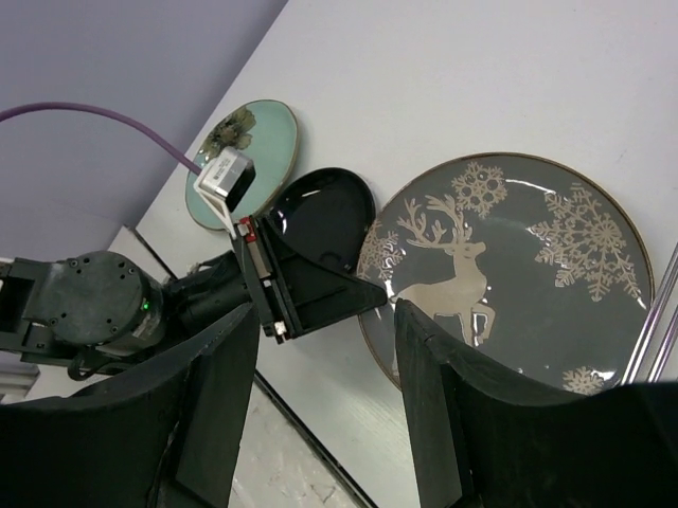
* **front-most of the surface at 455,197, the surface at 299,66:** the surface at 455,197
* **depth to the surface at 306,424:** 39.8 centimeters
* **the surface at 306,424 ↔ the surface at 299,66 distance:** 48.1 centimeters
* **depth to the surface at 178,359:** 9.3 centimeters
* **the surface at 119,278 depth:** 27.1 centimeters
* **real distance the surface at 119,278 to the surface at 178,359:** 20.8 centimeters
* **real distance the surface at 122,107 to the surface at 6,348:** 44.9 centimeters
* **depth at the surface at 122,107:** 62.0 centimeters
